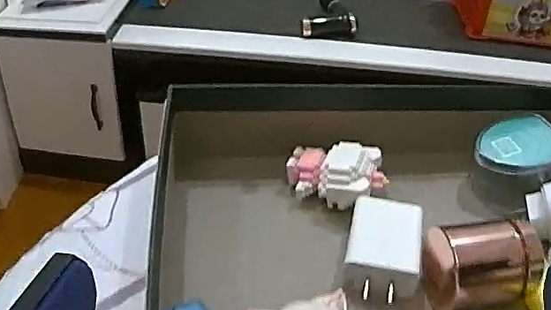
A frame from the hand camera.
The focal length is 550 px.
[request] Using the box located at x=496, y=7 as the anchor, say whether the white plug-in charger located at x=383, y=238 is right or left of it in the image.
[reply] Left.
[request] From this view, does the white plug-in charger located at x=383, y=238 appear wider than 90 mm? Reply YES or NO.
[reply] NO.
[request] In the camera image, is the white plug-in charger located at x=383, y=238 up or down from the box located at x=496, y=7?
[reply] Down.
